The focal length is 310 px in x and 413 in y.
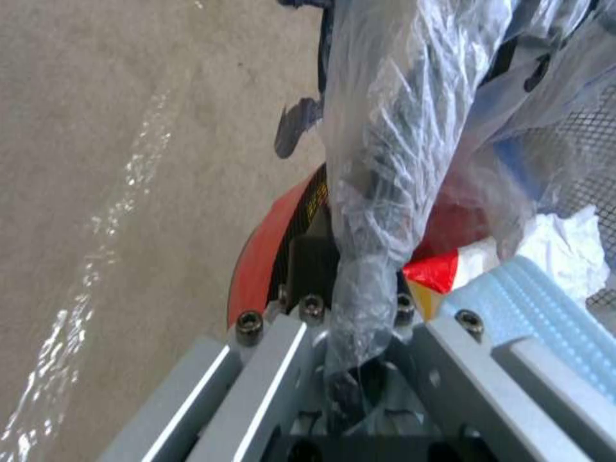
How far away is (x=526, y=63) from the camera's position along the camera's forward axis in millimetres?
115

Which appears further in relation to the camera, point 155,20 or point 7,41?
point 155,20

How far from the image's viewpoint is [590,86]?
0.137 meters

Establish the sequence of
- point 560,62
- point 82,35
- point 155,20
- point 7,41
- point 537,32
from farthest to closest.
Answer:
point 155,20 → point 82,35 → point 7,41 → point 560,62 → point 537,32

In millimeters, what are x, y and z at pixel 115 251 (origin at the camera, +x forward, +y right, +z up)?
(402, -250, -21)

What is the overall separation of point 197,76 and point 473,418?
1.878ft

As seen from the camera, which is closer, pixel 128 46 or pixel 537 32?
pixel 537 32

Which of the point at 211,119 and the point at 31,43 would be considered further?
the point at 211,119

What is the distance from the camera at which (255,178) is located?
0.566 metres

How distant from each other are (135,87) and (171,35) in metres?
0.109

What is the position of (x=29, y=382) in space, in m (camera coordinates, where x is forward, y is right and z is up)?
(0.325, -0.294, -0.121)

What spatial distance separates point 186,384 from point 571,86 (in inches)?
6.92

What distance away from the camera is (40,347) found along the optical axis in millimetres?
337

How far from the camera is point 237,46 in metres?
0.613

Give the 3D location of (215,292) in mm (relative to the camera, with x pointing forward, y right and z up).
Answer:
(471, -140, -72)

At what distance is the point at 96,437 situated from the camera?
1.148 ft

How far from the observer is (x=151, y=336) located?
1.331ft

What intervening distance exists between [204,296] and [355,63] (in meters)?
0.416

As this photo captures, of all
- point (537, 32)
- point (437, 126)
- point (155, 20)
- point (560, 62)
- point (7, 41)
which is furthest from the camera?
point (155, 20)

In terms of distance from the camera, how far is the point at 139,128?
456 mm

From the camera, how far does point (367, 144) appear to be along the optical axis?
0.284ft

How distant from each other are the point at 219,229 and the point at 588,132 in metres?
0.447
